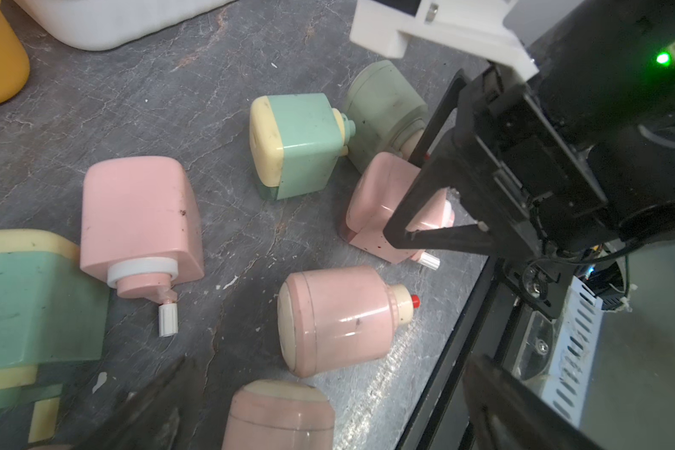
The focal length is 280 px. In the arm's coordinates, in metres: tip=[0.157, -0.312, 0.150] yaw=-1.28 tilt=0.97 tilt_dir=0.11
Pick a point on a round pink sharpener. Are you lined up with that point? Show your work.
Round pink sharpener: at (278, 421)
Spot straight below the gripper: (298, 367)
Gap right in the image ~ -0.010 m
Gap up in the image ~ -0.020 m
Image right, in the arm's axes = (cos(yaw), sin(yaw)) = (cos(-1.28), sin(-1.28)) = (0.287, -0.958)
Image up, in the arm's axes = (-sin(yaw), cos(yaw)) = (0.958, 0.287)
Move = gap right * image right + gap up * image up = -0.010 * (0.287, -0.958) + (-0.020) * (0.958, 0.287) = (-0.022, 0.004) m
Target = tip + move = (0.157, -0.312) + (-0.022, 0.004) = (0.135, -0.308) m
Distance to move = sqrt((-0.022)**2 + 0.004**2) = 0.022 m
Lined up (within 0.02 m)? 0.022 >= 0.02, so no
